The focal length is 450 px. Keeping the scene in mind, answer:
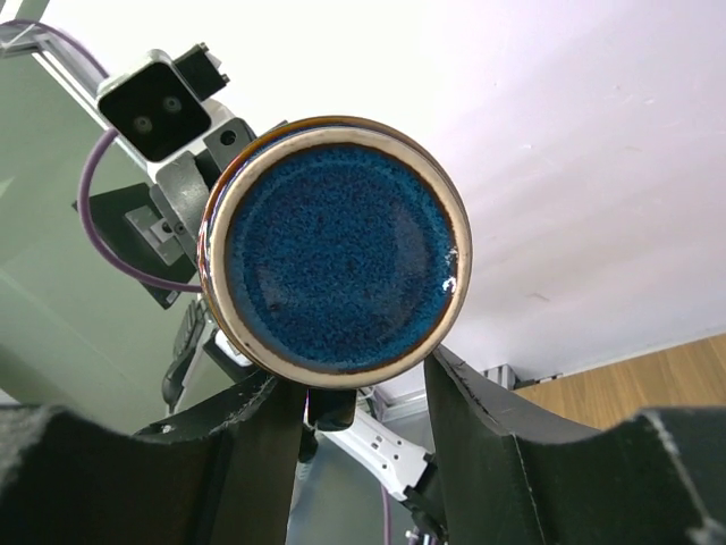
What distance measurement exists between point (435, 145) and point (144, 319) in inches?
38.64

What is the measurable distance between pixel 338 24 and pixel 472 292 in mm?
449

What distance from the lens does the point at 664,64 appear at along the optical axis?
0.491m

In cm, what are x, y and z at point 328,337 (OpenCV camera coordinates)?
(-1.0, 1.3, 10.1)

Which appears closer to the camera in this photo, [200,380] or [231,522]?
[231,522]

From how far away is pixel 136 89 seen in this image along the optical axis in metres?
0.205

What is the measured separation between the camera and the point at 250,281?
9.6 cm

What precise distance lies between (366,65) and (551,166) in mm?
279

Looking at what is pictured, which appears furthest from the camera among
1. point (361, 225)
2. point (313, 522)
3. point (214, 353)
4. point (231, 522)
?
point (313, 522)

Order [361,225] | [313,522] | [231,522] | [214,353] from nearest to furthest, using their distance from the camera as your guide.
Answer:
[231,522], [361,225], [214,353], [313,522]

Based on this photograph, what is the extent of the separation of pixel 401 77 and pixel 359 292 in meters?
0.545

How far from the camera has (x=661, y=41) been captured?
47.8cm

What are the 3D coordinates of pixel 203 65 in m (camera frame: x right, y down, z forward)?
(-0.085, -0.109, 0.223)

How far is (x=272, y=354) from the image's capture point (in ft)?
0.321

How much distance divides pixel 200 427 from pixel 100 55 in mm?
809

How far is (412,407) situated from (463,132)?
1.794ft

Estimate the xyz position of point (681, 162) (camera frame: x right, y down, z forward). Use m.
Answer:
(0.384, -0.144, 0.544)

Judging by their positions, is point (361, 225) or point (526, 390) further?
point (526, 390)

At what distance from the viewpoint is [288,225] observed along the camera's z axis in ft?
0.315

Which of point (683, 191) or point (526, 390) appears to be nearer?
point (683, 191)

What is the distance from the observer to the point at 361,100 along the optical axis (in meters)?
0.609

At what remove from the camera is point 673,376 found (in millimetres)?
600

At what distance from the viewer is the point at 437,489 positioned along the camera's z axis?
0.536 metres
